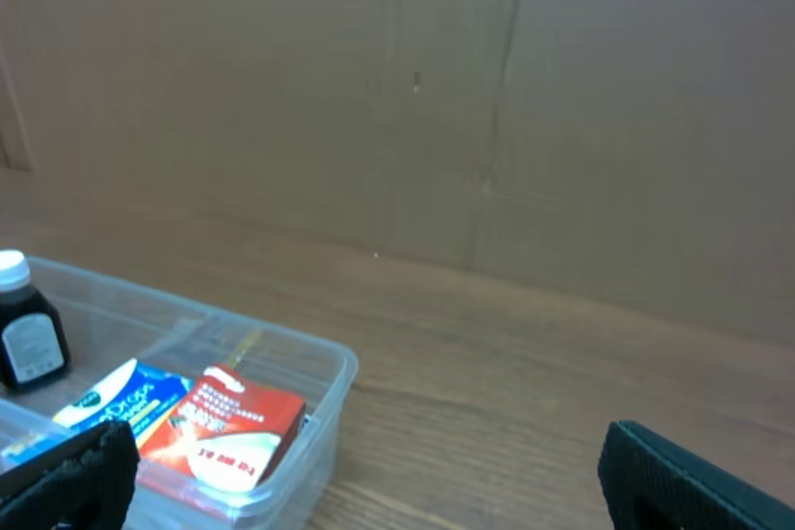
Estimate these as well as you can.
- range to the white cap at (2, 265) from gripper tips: 384 millimetres
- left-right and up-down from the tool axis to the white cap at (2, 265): left by 272 millimetres; down by 78 millimetres
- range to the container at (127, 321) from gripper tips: 357 millimetres
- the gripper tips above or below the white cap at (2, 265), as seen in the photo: below
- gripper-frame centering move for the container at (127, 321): left by 193 millimetres; down by 132 millimetres
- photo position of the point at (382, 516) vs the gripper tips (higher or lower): lower
